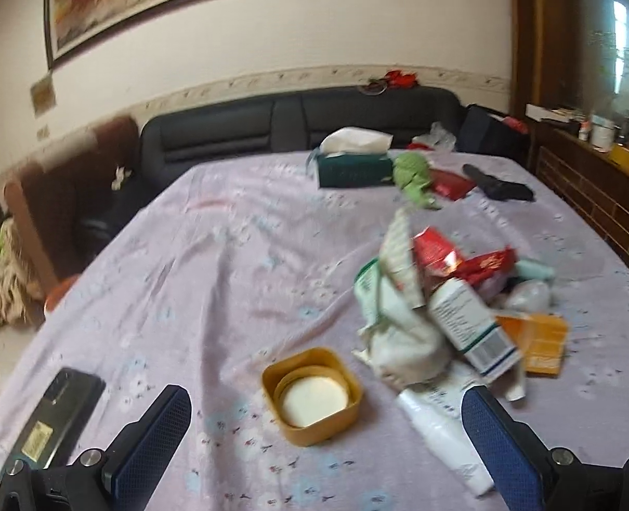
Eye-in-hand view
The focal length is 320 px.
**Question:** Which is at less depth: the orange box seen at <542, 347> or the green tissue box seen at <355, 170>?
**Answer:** Pretty sure it's the orange box.

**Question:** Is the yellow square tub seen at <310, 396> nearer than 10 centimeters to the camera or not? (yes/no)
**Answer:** no

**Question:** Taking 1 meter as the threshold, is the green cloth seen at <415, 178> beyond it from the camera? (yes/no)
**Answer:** no

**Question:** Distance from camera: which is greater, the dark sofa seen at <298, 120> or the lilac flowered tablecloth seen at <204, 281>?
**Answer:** It's the dark sofa.

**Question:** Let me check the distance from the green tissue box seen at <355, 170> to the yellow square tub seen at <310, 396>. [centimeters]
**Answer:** Around 43.3 centimeters.

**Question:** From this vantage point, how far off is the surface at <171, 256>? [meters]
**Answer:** 0.445 meters, roughly.

